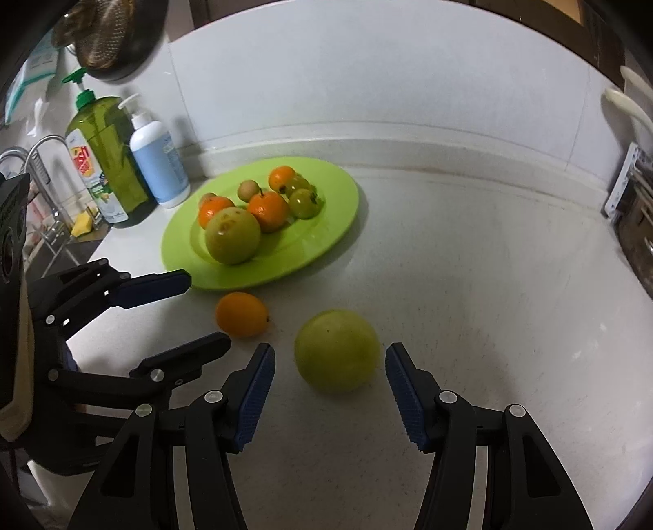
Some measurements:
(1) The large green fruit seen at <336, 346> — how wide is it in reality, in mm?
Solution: Around 47 mm.
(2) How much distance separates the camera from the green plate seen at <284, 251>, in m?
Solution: Around 0.212 m.
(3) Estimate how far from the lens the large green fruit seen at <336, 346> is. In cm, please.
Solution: Around 12.4 cm.
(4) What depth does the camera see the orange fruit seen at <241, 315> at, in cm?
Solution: Around 15.9 cm.
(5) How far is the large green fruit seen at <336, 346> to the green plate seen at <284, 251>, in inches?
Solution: Around 4.5 in.
